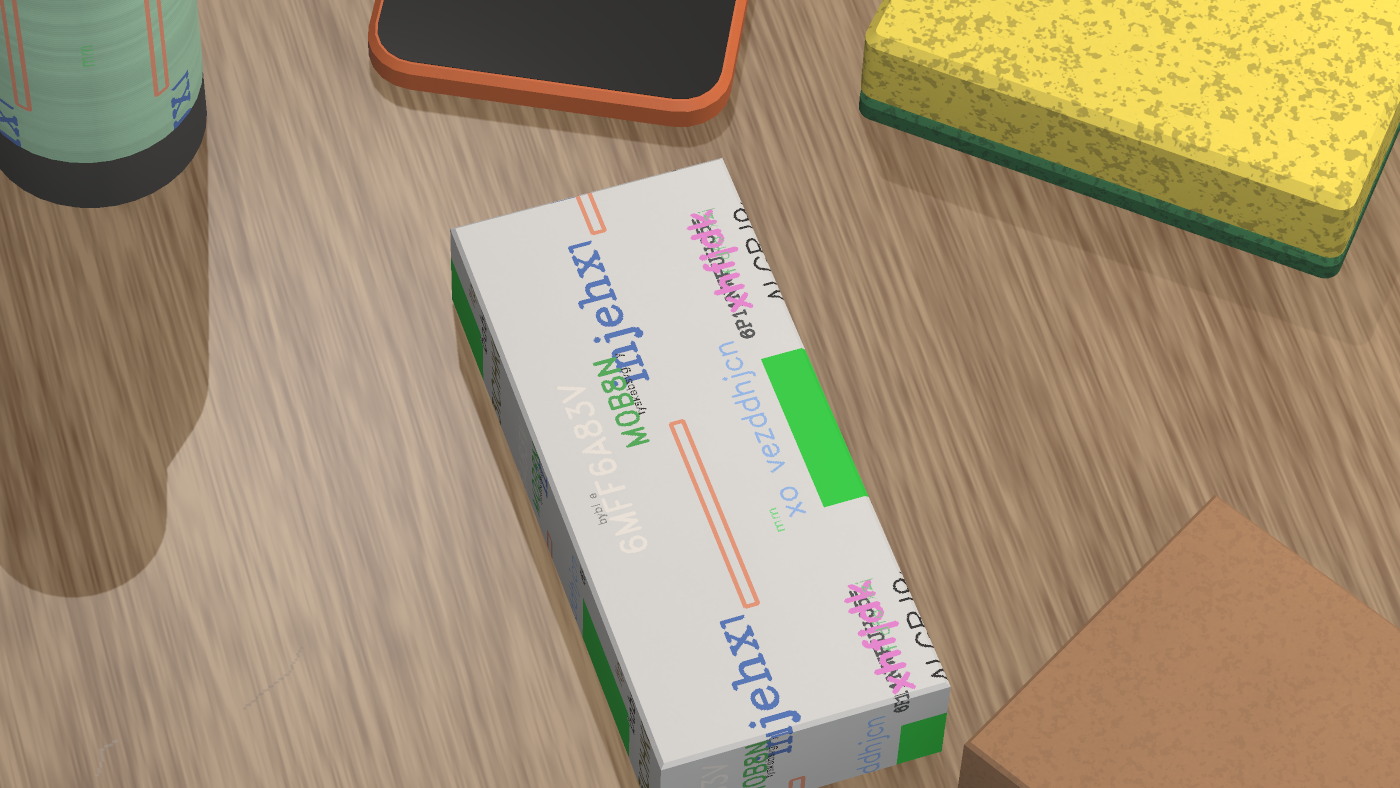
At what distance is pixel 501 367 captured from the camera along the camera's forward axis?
0.905 metres

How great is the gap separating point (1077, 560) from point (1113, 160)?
0.085 meters

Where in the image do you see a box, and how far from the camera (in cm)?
[696, 489], 88.7 cm

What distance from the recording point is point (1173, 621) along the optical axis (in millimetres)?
877

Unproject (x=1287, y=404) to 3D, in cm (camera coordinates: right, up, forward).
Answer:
(11.4, -0.2, 93.2)

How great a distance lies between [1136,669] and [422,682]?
0.132 m

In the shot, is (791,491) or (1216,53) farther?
(1216,53)

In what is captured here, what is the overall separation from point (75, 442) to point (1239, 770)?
0.231m

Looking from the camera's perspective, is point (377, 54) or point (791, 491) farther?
point (377, 54)

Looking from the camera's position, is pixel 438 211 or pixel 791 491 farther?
pixel 438 211

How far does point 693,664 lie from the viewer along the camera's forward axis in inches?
34.11

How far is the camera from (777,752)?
0.864 metres

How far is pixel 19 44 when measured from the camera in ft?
2.984

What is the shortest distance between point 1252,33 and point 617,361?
0.148m

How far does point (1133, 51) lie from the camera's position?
94.6 centimetres

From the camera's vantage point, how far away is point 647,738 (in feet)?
2.820

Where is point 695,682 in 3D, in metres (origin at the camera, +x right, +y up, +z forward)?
(-0.001, -0.052, 0.864)

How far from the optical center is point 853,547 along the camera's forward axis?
881mm
